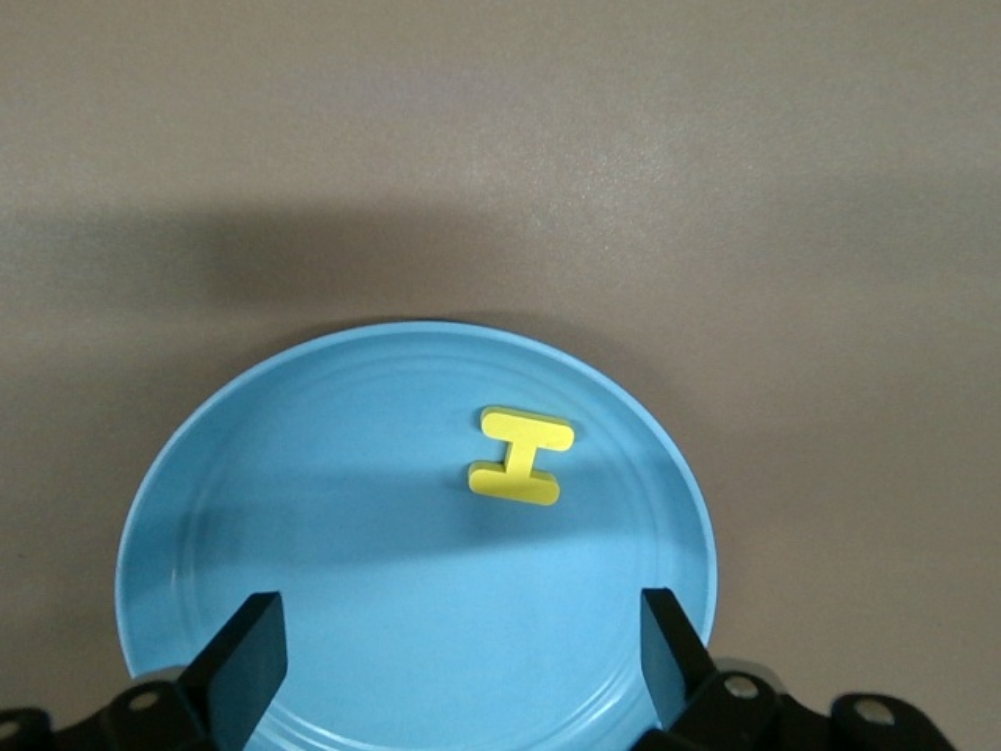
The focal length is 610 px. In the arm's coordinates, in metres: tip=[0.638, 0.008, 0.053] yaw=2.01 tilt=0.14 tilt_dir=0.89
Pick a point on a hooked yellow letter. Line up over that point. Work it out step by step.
Hooked yellow letter: pixel (512, 481)
Where the gripper would land: (463, 514)
Gap right in the picture: about 0.018 m
Gap up in the picture: about 0.014 m
Picture right, in the arm's axes = (cos(yaw), sin(yaw)) = (cos(2.01), sin(2.01)) = (-0.425, 0.905)
Picture up, in the arm's axes = (-sin(yaw), cos(yaw)) = (-0.905, -0.425)
Move = gap right * picture right + gap up * picture up = 0.018 * (-0.425, 0.905) + 0.014 * (-0.905, -0.425) = (-0.020, 0.010) m
Target = tip + move = (0.638, 0.008) + (-0.020, 0.010) = (0.618, 0.018) m
Distance to move = sqrt((-0.020)^2 + 0.010^2) = 0.022 m
Lined up already (within 0.02 m)? 0.022 >= 0.02, so no
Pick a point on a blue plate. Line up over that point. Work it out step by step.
Blue plate: pixel (460, 618)
Where the gripper would land: (463, 514)
Gap right in the picture: about -0.002 m
Gap up in the picture: about -0.042 m
Picture right, in the arm's axes = (cos(yaw), sin(yaw)) = (cos(2.01), sin(2.01)) = (-0.425, 0.905)
Picture up, in the arm's axes = (-sin(yaw), cos(yaw)) = (-0.905, -0.425)
Move = gap right * picture right + gap up * picture up = -0.002 * (-0.425, 0.905) + (-0.042) * (-0.905, -0.425) = (0.039, 0.016) m
Target = tip + move = (0.638, 0.008) + (0.039, 0.016) = (0.677, 0.024) m
Distance to move = sqrt(0.039^2 + 0.016^2) = 0.042 m
Lined up already (within 0.02 m)? 0.042 >= 0.02, so no
